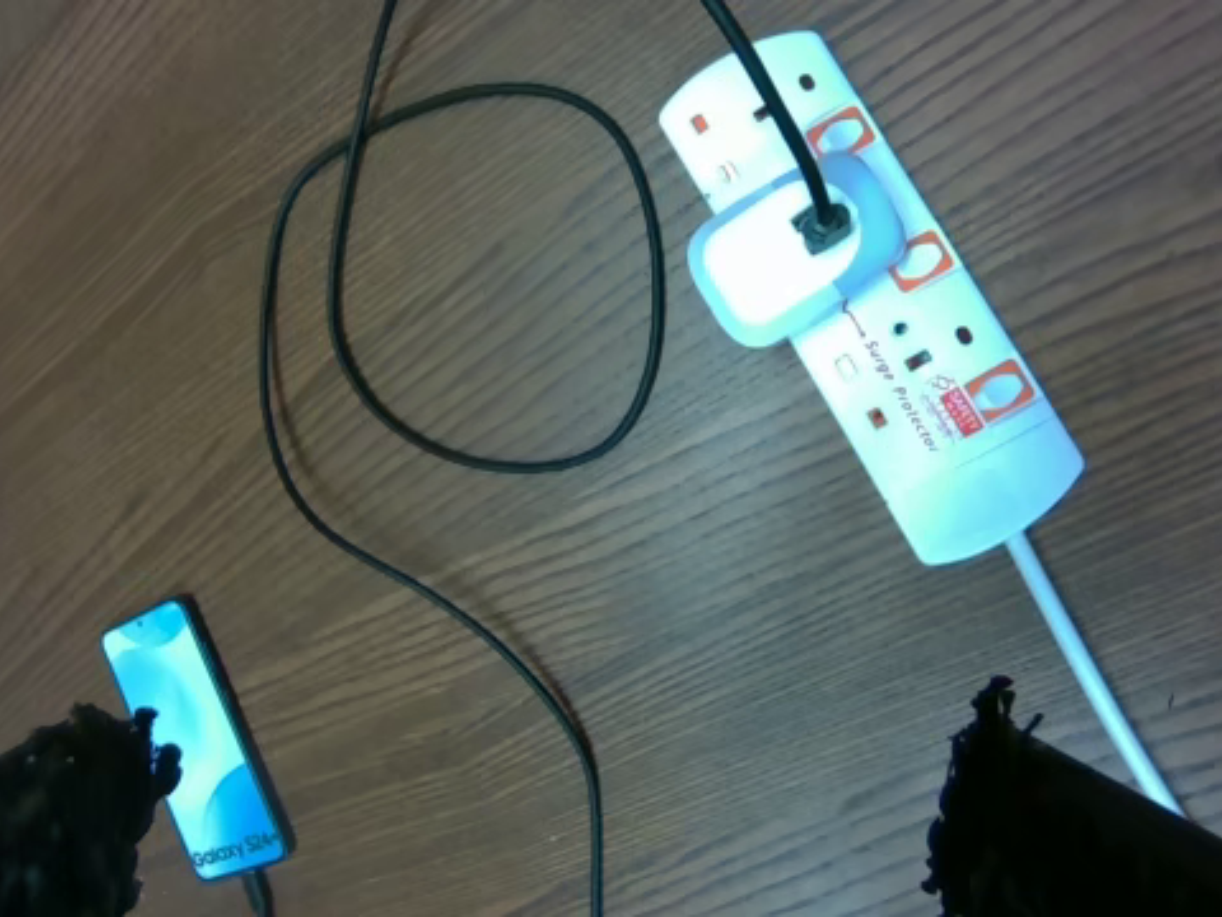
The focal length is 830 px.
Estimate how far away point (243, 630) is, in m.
0.457
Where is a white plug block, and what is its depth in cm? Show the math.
Position in the image: (927, 383)
Endpoints: (701, 71), (1001, 541)
Span in pixels = sqrt((1001 - 701)**2 + (541 - 71)**2) = 558 px
Physical span ~ 20.6 cm
Distance = focal length * physical span / span in pixels = 830 * 20.6 / 558 = 30.6 cm
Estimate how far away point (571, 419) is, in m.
0.374
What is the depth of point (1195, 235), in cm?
28.4
